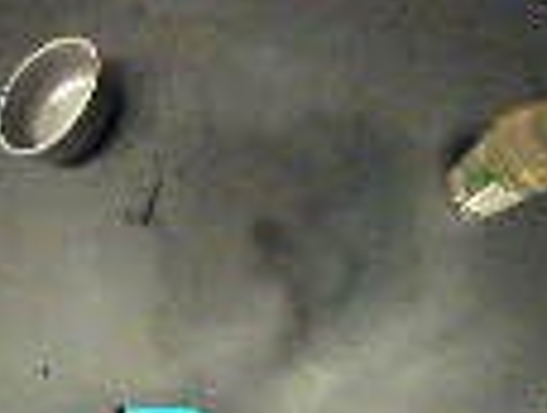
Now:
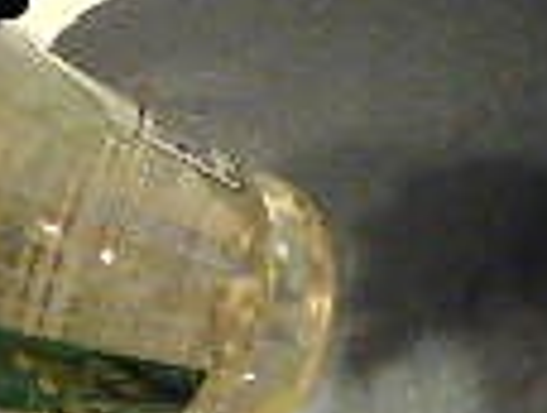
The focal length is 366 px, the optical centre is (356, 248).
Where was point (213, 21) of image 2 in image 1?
out of view
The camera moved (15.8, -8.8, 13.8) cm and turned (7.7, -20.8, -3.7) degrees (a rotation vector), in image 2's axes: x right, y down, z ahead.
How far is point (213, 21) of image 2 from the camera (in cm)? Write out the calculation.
Match in image 1: out of view, so can't triangulate
Depth by eye ≈ 42.8 cm
